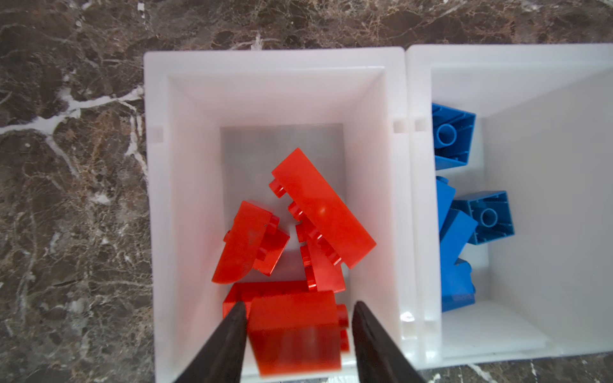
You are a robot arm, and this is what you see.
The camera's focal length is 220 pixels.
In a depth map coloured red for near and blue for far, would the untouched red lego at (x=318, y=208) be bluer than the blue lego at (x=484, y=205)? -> no
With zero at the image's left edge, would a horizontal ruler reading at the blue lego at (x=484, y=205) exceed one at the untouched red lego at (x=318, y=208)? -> yes
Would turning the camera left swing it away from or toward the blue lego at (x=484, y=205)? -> away from
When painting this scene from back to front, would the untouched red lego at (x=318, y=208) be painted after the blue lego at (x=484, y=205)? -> yes
